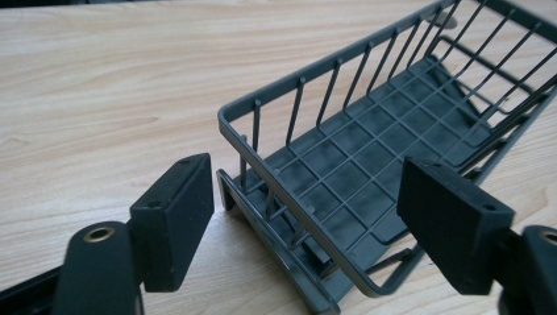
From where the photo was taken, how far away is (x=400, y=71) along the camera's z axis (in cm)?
31.6

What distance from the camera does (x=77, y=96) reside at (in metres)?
0.243

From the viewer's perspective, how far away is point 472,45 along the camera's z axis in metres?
0.363

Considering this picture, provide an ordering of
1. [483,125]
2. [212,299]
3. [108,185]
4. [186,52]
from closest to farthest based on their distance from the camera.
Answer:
[212,299]
[108,185]
[483,125]
[186,52]

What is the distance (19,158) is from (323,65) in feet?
0.737

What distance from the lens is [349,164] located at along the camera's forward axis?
0.742ft

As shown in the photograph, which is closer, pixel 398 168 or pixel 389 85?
pixel 398 168

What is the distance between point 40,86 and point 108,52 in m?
0.066

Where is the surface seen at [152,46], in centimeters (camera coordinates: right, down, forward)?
(-12.8, -11.2, 28.9)

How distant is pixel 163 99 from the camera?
0.254 meters

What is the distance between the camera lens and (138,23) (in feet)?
1.007

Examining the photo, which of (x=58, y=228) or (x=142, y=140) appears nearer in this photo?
(x=58, y=228)

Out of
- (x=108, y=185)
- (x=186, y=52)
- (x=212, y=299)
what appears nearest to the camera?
(x=212, y=299)

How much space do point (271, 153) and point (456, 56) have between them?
0.276m

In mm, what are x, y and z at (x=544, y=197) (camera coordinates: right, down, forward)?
(231, 34, 246)

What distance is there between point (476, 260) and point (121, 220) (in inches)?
7.77

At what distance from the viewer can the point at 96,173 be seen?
20.8 centimetres

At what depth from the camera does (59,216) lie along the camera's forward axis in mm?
187

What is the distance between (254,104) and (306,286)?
0.348 feet

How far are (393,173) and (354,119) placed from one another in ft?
0.183

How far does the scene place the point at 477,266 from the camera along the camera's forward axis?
0.224 ft

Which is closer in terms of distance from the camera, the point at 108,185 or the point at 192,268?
the point at 192,268

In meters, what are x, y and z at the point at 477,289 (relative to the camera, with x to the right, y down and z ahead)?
(0.049, 0.032, 0.069)
